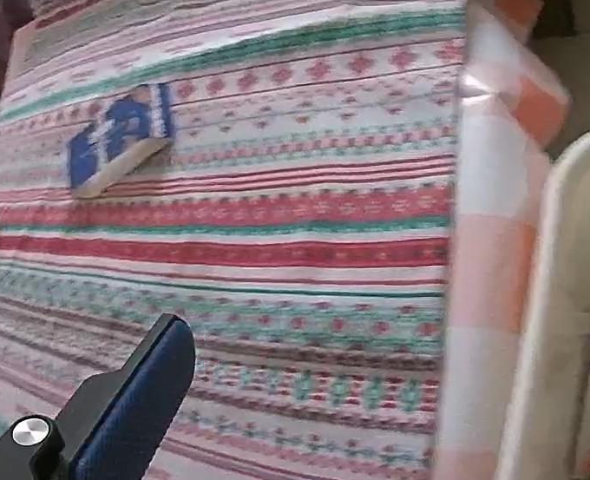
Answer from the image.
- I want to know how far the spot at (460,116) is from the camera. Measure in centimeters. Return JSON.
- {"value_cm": 27.0}
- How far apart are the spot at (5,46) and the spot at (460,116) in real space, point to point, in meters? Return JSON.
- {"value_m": 0.782}
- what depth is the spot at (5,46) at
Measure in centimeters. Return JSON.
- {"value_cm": 74.6}
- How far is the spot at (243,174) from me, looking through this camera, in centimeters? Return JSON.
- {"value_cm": 33.3}
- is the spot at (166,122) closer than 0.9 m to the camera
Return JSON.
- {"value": true}
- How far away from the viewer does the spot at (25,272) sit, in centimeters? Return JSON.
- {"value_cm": 42.9}
